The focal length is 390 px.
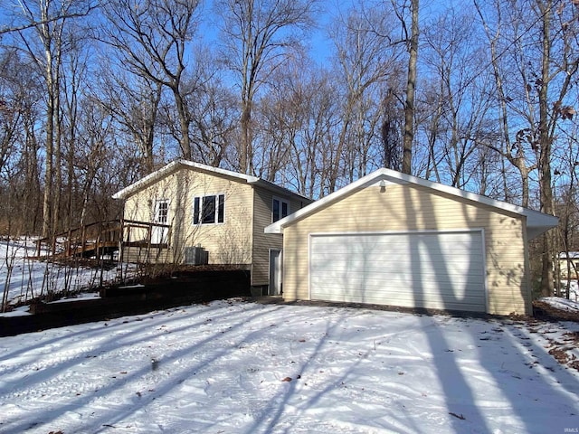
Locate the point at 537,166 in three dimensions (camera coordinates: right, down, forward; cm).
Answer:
(814, -165, 1266)

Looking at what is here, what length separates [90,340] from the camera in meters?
6.17

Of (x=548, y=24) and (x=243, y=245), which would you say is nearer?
(x=548, y=24)

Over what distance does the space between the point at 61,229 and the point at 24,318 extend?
7678mm

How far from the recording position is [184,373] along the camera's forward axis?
4727 millimetres

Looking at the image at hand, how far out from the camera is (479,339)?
21.5ft

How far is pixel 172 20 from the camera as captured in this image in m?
20.7

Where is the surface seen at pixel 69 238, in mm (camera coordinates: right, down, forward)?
(-6099, 589, 10695)

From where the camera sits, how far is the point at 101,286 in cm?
859

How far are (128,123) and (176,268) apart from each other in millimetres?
13854

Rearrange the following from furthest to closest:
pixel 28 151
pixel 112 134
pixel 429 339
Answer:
pixel 28 151 → pixel 112 134 → pixel 429 339

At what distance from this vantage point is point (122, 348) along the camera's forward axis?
581 cm

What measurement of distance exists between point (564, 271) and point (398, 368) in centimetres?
3029

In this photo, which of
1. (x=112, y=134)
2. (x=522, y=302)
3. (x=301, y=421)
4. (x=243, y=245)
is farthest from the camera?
(x=112, y=134)

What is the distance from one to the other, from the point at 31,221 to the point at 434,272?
13818 mm

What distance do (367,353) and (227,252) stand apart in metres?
9.69

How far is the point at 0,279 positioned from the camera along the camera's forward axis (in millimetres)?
8766

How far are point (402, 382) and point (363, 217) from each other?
730 cm

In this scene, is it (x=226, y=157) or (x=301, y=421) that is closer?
(x=301, y=421)

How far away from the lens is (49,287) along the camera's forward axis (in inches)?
316

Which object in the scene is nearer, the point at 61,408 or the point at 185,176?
the point at 61,408

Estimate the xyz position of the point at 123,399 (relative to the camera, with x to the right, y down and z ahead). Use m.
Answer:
(-1.69, 1.86, 3.94)

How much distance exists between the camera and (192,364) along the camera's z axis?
200 inches
